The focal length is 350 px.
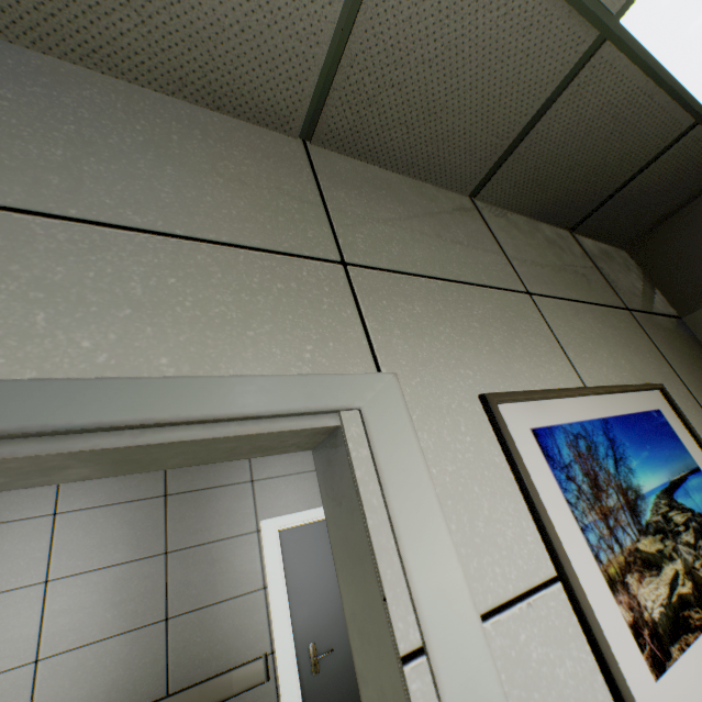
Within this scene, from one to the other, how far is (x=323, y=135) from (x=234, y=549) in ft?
11.5

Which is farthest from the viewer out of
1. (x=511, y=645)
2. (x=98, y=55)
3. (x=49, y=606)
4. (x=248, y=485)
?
(x=248, y=485)

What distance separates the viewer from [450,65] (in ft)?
4.46

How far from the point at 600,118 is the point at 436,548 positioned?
2.12 meters

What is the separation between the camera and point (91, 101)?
41.0 inches

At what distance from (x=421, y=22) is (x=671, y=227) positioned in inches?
102

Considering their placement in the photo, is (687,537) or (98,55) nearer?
(98,55)

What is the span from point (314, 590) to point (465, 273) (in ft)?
11.2

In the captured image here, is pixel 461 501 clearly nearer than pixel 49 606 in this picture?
Yes

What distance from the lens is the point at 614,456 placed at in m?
1.26

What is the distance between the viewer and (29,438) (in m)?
0.58

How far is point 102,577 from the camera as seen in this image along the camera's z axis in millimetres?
2853

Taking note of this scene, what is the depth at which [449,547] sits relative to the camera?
2.58ft

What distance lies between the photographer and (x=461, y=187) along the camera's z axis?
1.89 metres

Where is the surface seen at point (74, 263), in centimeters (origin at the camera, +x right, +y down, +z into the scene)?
(-60, -19, 76)

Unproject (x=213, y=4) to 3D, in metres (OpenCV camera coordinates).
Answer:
(-0.41, -1.04, 1.05)

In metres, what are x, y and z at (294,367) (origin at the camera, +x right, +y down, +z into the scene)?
(-0.14, 0.04, 0.87)

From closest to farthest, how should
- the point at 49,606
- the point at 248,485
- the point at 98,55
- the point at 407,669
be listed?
1. the point at 407,669
2. the point at 98,55
3. the point at 49,606
4. the point at 248,485

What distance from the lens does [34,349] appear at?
2.10 feet

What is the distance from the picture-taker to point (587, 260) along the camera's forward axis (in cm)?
231

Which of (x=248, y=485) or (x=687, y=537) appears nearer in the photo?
(x=687, y=537)

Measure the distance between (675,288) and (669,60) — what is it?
1.65 m

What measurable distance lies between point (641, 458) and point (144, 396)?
1663 mm
